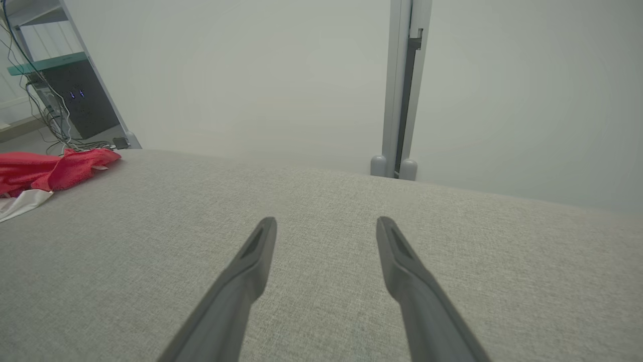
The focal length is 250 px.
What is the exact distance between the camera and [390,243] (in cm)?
8.8

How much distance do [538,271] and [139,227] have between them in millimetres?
356

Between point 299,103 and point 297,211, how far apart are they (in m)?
0.46

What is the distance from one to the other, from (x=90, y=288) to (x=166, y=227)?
3.01 inches

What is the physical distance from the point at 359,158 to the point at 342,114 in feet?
0.40

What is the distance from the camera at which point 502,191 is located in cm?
55.1

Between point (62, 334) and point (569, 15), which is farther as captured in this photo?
point (569, 15)

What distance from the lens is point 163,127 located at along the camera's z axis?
0.88 m

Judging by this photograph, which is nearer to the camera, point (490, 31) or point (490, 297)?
point (490, 297)

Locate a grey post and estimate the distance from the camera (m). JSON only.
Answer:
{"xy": [399, 90], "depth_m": 0.529}

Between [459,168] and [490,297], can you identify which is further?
[459,168]

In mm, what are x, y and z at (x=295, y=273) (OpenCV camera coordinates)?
(-18, 56, 188)

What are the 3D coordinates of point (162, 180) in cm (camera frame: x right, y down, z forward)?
(-21.6, -2.8, 34.2)

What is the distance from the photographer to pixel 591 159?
1.477 ft

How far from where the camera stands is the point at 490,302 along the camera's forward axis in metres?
0.16

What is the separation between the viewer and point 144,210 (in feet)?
0.91

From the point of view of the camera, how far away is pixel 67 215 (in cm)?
28.6

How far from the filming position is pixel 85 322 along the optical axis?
0.17m

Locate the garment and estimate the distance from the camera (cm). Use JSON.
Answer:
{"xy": [50, 168], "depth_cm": 33.2}
